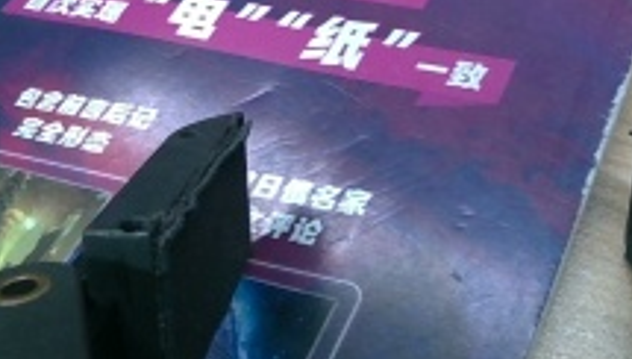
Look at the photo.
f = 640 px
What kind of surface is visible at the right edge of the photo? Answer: A light brown tabletop.
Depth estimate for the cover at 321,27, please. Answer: approx. 5.0 inches
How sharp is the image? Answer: Blurry and low resolution.
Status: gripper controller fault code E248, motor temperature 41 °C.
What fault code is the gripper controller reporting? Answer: The gripper controller is reporting fault code E248.
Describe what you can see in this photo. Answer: A purple printed cover with white Chinese text and magenta banners fills most of the view, lying on a light brown surface. A black, block-like piece with worn edges stands in front of it at the lower left, next to a dark part with a round metal-rimmed hole. Parts of colorful pictures show on the cover near the bottom.
